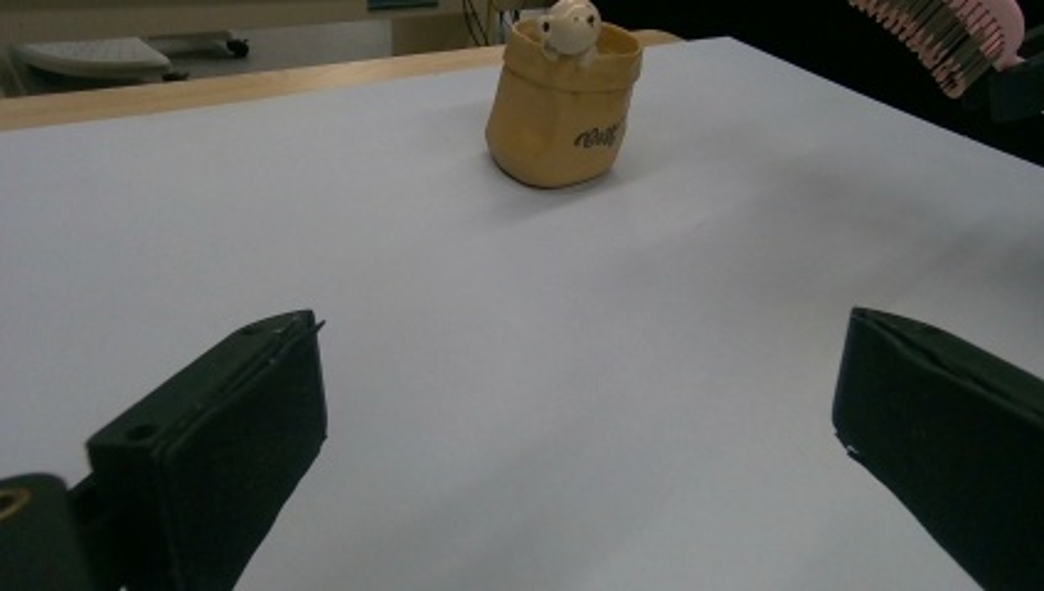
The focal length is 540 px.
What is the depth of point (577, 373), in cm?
21.8
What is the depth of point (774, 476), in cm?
19.4
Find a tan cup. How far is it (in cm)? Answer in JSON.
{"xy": [555, 126], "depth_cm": 29.0}
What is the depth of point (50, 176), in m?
0.267
